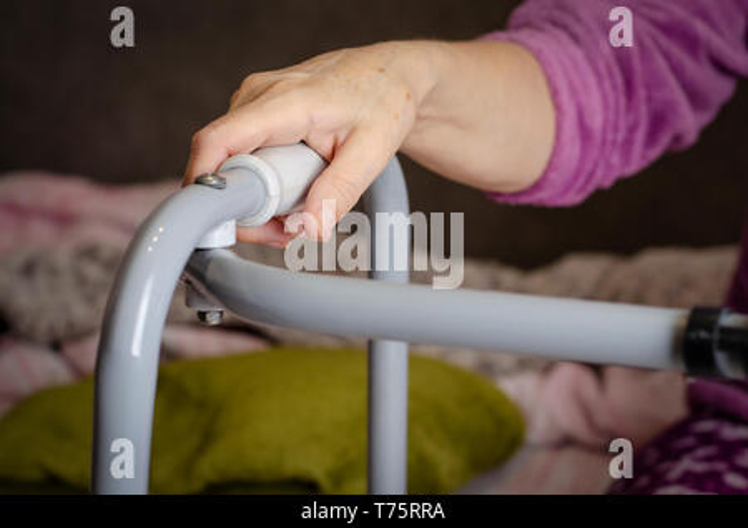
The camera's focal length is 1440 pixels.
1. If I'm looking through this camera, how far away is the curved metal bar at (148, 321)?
The curved metal bar at (148, 321) sits about 62.5cm away.
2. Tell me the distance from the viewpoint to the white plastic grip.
72.1cm, roughly.
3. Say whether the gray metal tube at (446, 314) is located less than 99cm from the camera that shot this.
Yep.
